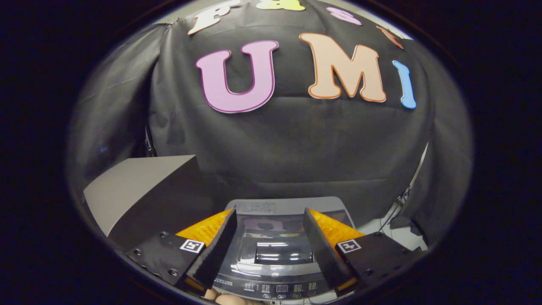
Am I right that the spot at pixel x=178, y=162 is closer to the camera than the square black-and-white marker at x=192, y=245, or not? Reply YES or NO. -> NO
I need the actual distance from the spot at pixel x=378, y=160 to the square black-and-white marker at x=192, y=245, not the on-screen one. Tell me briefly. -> Best guess: 65.1 cm.
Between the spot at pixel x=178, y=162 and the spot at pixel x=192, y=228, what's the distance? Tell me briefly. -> Roughly 21.0 cm.
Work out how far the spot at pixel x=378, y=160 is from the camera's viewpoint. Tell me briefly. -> Depth: 47.3 cm.
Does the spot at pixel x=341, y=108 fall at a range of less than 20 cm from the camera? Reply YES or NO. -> NO
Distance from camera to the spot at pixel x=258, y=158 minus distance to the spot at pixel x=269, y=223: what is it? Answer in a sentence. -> The spot at pixel x=258, y=158 is 18.4 cm farther back.
